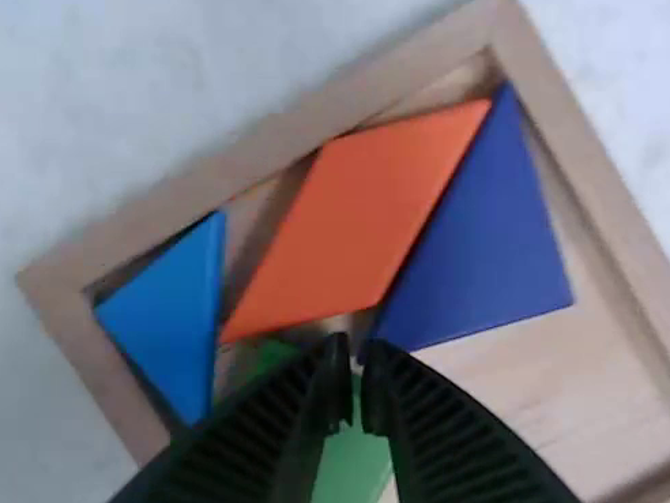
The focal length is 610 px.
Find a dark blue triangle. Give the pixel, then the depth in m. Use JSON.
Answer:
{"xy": [481, 246], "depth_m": 0.128}

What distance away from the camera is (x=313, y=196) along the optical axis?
5.12 inches

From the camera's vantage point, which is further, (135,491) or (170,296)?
(170,296)

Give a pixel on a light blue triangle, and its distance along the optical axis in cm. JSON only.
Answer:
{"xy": [176, 314], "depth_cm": 13.4}

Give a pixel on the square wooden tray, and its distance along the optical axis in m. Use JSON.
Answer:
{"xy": [610, 220], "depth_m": 0.124}

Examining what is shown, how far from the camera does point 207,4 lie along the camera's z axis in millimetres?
132

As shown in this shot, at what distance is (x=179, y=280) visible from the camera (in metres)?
0.133

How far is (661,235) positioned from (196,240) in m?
0.100

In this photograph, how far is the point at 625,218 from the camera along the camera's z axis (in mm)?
124

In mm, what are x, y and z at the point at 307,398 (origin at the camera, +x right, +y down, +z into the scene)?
(-5, 25, 106)

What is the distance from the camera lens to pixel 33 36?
0.135 meters

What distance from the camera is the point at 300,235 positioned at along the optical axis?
0.430 ft

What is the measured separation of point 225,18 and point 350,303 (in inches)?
2.56

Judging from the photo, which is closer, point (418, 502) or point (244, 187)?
point (418, 502)

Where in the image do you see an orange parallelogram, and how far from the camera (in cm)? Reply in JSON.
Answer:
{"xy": [367, 220], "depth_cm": 13.0}

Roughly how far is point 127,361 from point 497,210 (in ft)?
0.285

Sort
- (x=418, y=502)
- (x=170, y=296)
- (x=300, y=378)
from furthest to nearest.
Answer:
1. (x=170, y=296)
2. (x=300, y=378)
3. (x=418, y=502)

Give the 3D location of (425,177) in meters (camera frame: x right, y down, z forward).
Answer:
(0.019, -0.015, 0.128)

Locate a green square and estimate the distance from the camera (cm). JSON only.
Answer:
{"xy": [346, 479], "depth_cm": 13.4}

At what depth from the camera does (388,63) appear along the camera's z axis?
0.125 m

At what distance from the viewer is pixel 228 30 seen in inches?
5.20
